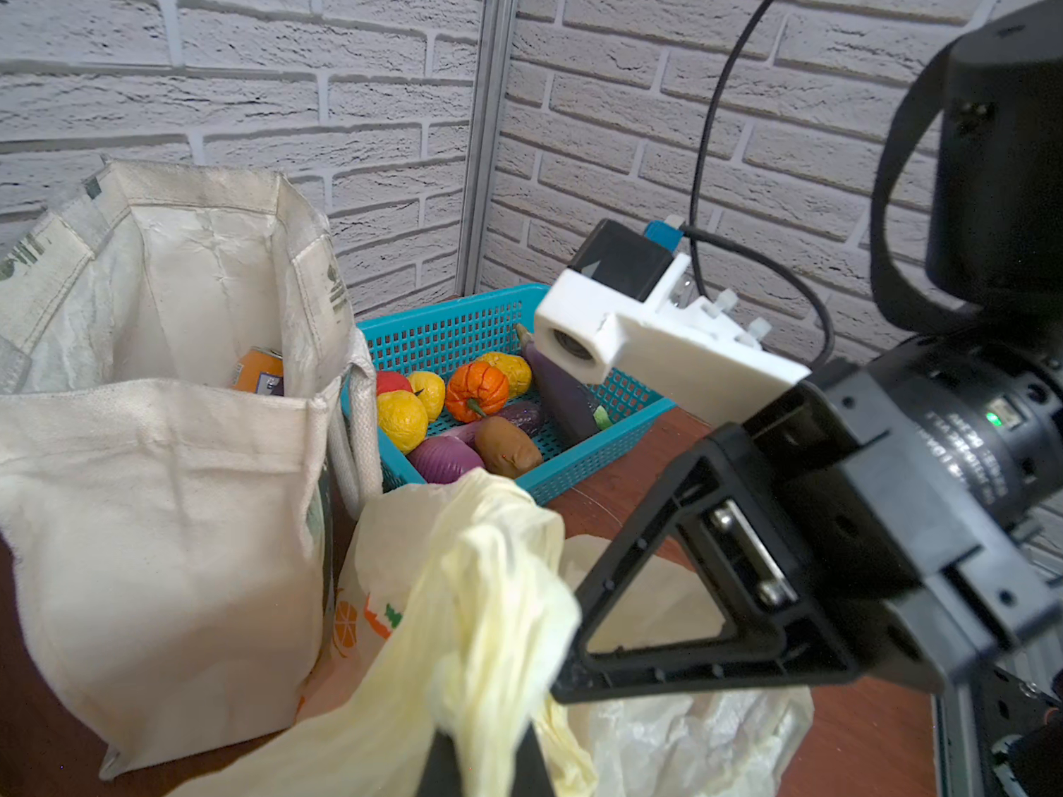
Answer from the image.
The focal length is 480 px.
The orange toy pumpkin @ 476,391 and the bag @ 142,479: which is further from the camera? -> the orange toy pumpkin
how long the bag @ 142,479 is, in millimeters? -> 305 millimeters
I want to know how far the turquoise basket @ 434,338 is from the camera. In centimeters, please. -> 58.0 centimeters
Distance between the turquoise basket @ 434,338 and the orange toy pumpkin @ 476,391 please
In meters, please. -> 0.089 meters
